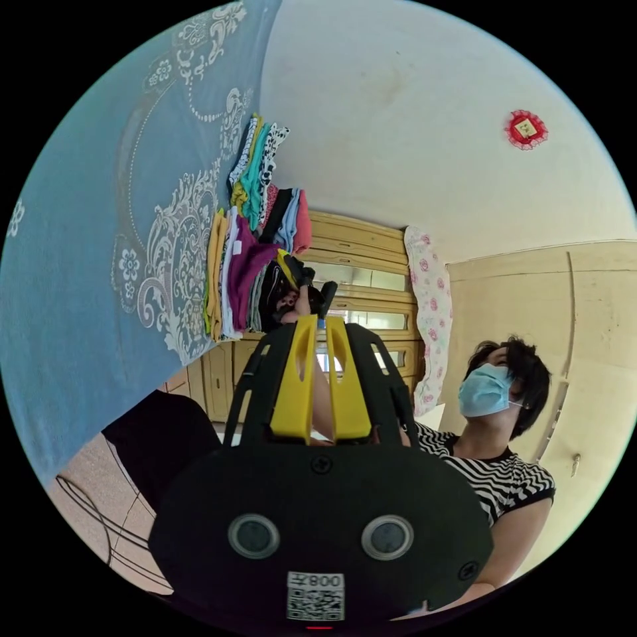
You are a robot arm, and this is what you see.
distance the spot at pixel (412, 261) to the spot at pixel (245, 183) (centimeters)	167
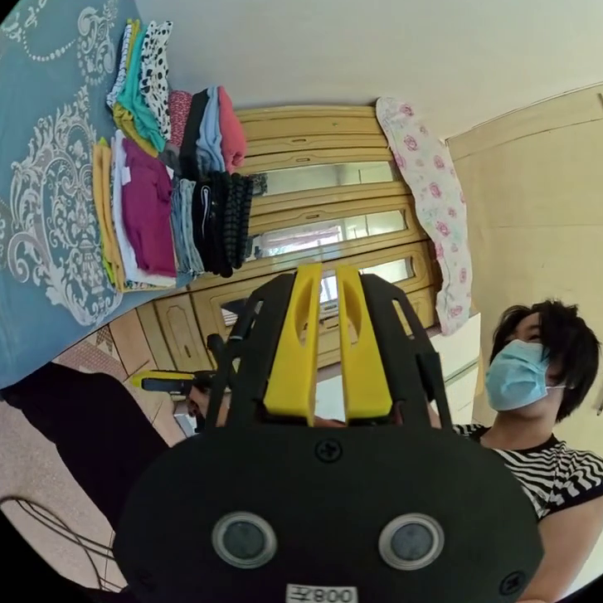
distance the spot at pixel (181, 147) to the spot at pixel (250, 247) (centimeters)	75
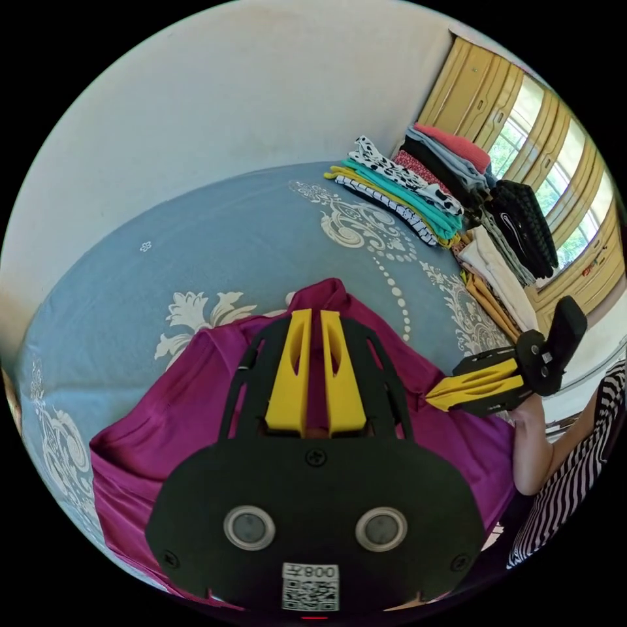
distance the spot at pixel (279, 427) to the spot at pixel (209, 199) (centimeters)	42
